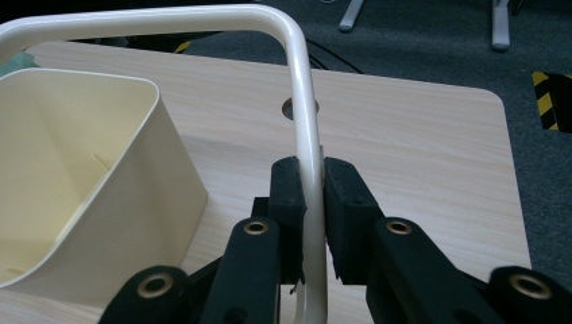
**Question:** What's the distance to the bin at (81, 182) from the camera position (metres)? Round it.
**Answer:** The camera is 0.33 metres from the bin at (81, 182).

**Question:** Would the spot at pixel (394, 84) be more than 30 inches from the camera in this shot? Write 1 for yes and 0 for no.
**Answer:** 0

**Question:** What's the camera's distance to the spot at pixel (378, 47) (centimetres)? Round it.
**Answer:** The depth is 150 centimetres.

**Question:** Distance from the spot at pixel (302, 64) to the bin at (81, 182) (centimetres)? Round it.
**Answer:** About 32 centimetres apart.

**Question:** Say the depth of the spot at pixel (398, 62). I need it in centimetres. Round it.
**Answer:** 142 centimetres.

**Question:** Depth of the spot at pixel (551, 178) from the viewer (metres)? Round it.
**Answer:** Around 1.01 metres.

